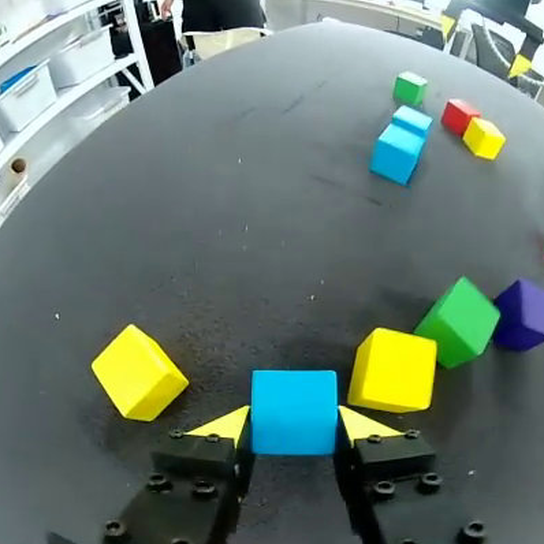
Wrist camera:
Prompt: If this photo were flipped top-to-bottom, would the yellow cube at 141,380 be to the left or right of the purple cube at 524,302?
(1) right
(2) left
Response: (2) left

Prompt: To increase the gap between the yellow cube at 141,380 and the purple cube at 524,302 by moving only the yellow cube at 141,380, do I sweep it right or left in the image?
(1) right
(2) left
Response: (2) left

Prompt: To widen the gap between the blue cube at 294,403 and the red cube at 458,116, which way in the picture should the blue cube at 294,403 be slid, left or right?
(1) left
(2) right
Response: (1) left

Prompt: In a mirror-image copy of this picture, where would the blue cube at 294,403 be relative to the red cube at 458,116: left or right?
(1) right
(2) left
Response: (1) right

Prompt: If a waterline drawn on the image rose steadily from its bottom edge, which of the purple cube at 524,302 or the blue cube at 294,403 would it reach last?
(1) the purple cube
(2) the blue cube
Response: (1) the purple cube

